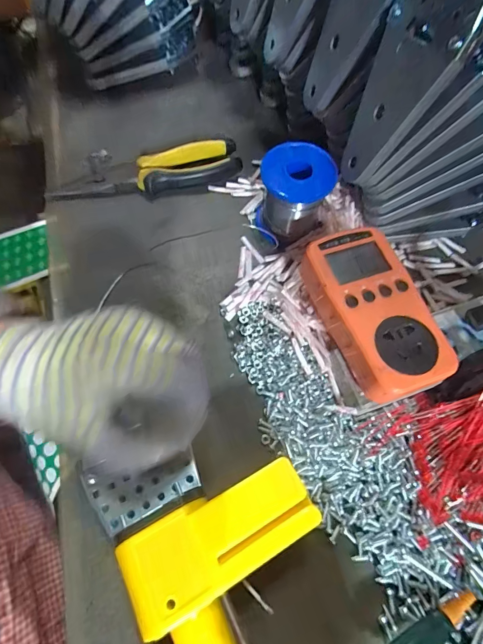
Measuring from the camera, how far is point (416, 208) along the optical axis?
0.972 feet

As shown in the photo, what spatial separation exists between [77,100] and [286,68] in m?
0.247

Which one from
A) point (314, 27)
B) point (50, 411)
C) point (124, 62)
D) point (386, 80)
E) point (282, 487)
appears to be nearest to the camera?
point (50, 411)

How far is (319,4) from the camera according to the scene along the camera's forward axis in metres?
0.264

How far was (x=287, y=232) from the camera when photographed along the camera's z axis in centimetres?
31.3

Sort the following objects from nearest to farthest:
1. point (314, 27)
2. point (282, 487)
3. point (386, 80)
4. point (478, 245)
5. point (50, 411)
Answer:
1. point (50, 411)
2. point (282, 487)
3. point (386, 80)
4. point (314, 27)
5. point (478, 245)

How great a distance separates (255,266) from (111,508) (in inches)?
8.55

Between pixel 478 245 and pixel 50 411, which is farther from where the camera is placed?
pixel 478 245

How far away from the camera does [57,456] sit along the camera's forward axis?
0.804 ft

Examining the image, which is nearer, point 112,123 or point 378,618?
point 378,618

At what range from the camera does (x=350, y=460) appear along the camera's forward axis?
0.248 m

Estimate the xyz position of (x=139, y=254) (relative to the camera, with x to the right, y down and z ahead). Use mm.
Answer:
(-92, -61, 309)

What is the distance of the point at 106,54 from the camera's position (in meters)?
0.370

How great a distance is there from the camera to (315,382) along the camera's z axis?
268 millimetres

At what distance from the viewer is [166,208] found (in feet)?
1.074

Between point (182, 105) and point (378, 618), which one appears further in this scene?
point (182, 105)

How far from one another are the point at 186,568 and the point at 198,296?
19.5 cm

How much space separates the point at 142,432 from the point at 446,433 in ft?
0.689

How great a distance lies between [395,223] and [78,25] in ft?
1.201

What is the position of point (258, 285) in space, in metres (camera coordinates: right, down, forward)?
(0.015, -0.032, 0.303)

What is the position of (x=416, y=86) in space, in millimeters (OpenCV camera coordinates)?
(106, -142, 205)

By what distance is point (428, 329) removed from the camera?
0.745 feet

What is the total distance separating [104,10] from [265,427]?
422mm
